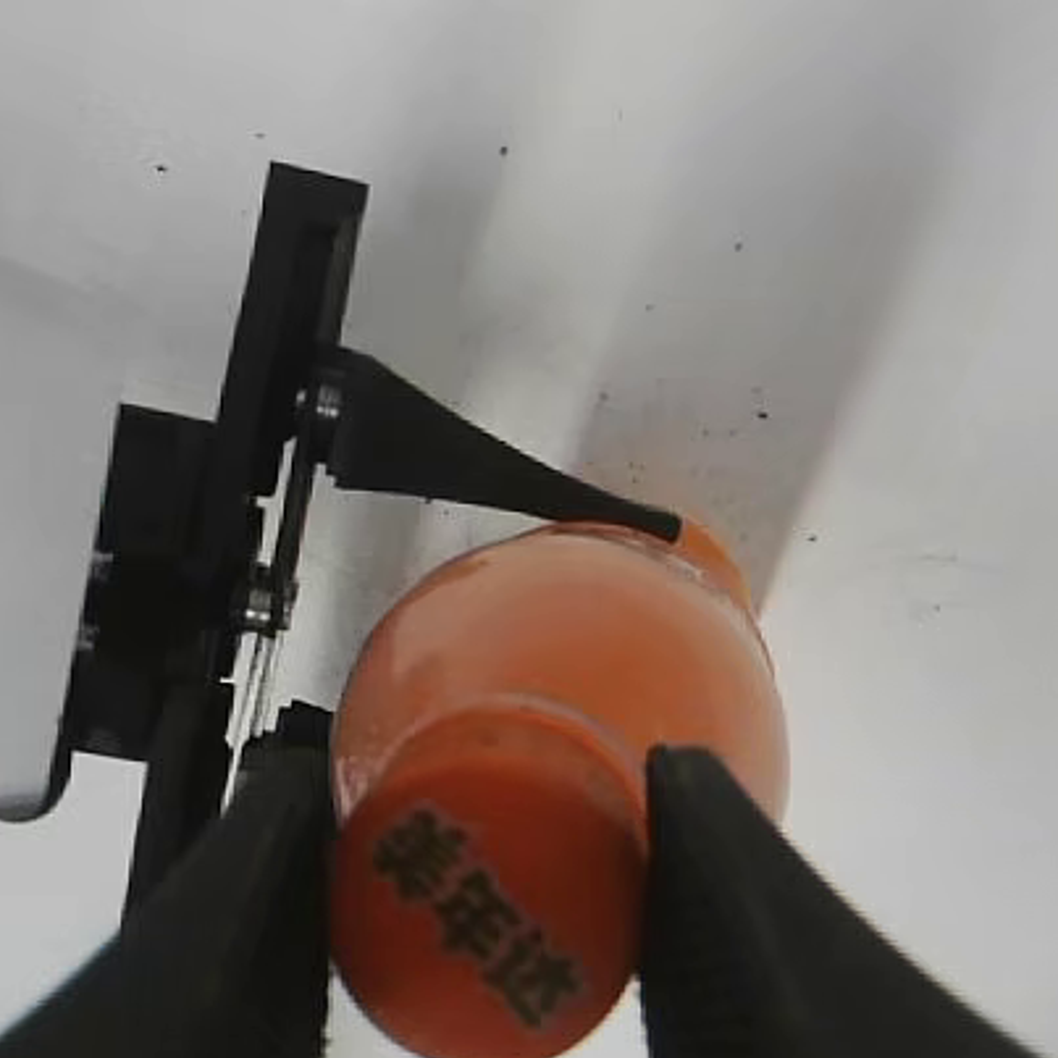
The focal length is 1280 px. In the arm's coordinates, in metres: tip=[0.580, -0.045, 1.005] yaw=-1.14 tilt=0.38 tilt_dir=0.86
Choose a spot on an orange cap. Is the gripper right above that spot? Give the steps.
Orange cap: pixel (486, 907)
Spot straight below the gripper: (492, 852)
Offset right in the image ~ 0.001 m
Offset up in the image ~ -0.003 m
Image right, in the arm's axes = (cos(yaw), sin(yaw)) = (cos(-1.14), sin(-1.14)) = (0.418, -0.909)
Image up, in the arm's axes = (-sin(yaw), cos(yaw)) = (0.909, 0.418)
Move = offset right * image right + offset up * image up = 0.001 * (0.418, -0.909) + (-0.003) * (0.909, 0.418) = (-0.002, -0.002) m
Target = tip + move = (0.580, -0.045) + (-0.002, -0.002) = (0.578, -0.047) m
Distance to move = sqrt((-0.002)**2 + (-0.002)**2) = 0.003 m
Lined up (within 0.02 m)? 0.003 < 0.02, so yes
